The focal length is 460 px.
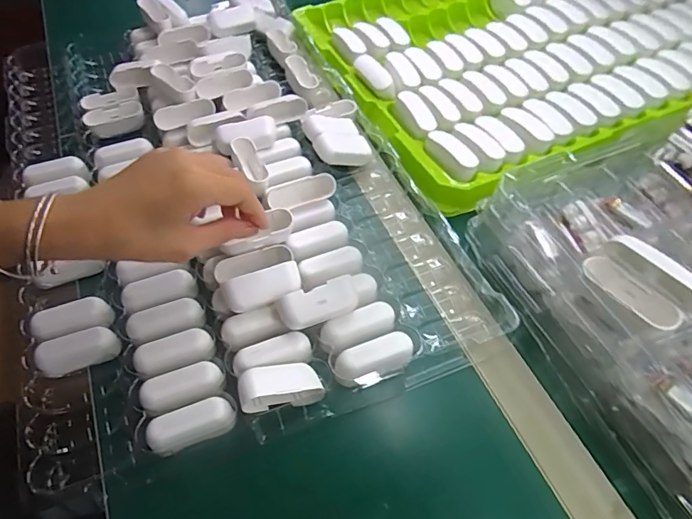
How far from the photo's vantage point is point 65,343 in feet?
1.118

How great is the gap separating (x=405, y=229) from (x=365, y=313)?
11.9 cm

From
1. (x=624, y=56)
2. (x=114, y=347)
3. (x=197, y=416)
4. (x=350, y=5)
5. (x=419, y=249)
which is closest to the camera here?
(x=197, y=416)

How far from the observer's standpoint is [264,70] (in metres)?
0.591

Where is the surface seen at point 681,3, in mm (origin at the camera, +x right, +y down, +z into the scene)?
(417, -322, 656)

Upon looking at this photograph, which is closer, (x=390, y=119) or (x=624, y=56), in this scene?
(x=390, y=119)

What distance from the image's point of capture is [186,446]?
32.5 centimetres

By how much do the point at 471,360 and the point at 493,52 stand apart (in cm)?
39.6

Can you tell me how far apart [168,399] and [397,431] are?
0.177m

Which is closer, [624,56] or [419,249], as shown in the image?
[419,249]

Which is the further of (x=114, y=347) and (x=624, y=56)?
(x=624, y=56)

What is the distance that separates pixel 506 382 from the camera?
15.20 inches

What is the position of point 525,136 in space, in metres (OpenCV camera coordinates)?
(0.181, -0.127, 0.511)

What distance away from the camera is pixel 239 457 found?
33.4 cm

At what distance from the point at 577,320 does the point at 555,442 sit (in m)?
0.095

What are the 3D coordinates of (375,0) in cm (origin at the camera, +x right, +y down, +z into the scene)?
(3.7, -37.1, 68.3)

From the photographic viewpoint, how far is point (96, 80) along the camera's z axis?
0.560 meters

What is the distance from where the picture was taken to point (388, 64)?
0.577m

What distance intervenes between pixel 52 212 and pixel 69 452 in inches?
7.13

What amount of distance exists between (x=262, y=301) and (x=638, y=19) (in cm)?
60.7

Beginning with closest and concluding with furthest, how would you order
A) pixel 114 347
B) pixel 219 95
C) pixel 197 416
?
pixel 197 416 < pixel 114 347 < pixel 219 95

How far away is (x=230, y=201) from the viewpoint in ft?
1.002

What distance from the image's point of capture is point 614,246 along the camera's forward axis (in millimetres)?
353
